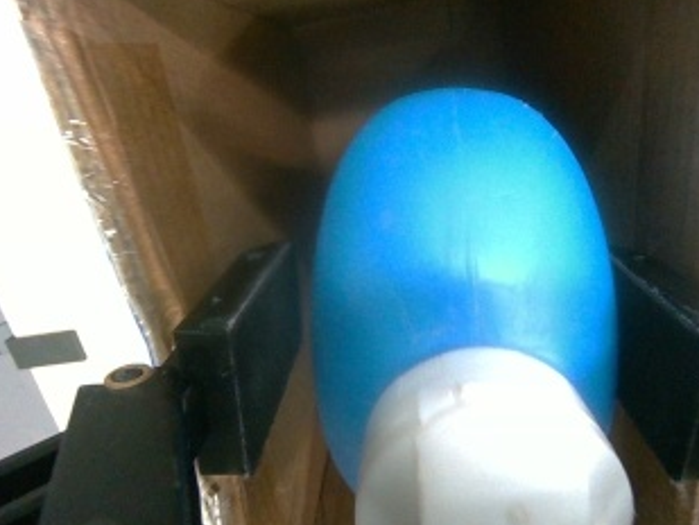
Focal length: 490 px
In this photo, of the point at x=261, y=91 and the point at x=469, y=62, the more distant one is the point at x=469, y=62.
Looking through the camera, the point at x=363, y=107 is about 22.1 centimetres away.
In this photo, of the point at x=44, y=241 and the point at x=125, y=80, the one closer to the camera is the point at x=125, y=80.
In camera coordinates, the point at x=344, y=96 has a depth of 22.0 centimetres.
